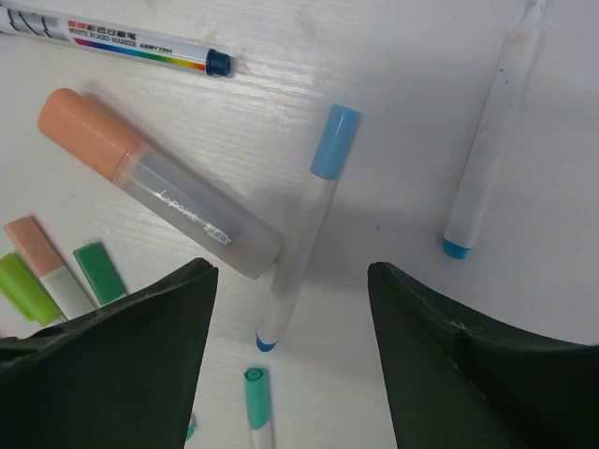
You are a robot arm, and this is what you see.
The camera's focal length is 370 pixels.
Would a block dropped immediately to the image-left of the orange cap seen at (71, 121) crowd the space between the orange cap seen at (71, 121) and the blue cap seen at (335, 140)?
[1] yes
[2] no
[2] no
If this image were displayed mirrored, would the orange cap seen at (71, 121) show up on the right or left half?
[1] right
[2] left
[1] right
